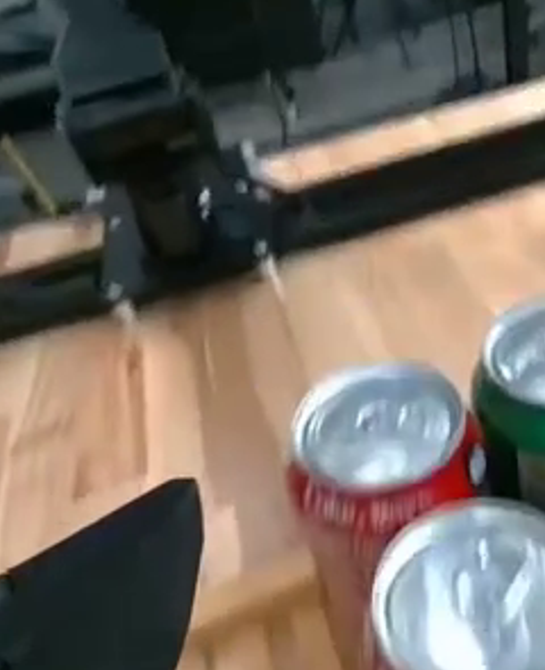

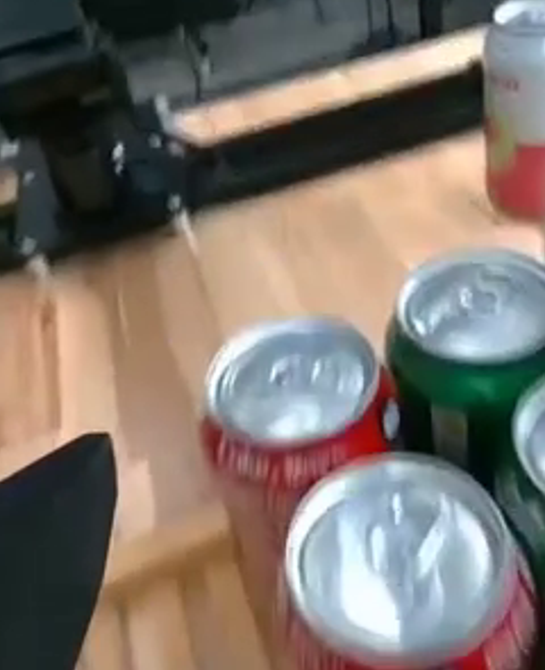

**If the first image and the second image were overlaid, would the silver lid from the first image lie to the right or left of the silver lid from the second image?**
Right.

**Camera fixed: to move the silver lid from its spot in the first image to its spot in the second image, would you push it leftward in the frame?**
Yes.

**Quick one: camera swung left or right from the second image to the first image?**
Left.

